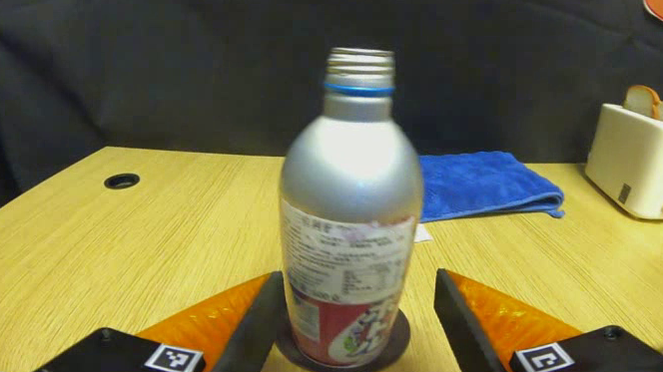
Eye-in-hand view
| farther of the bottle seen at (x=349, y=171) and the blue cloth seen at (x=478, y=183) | The blue cloth. |
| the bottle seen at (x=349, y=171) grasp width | 51 mm. |
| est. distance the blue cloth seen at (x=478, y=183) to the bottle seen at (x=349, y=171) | 320 mm. |
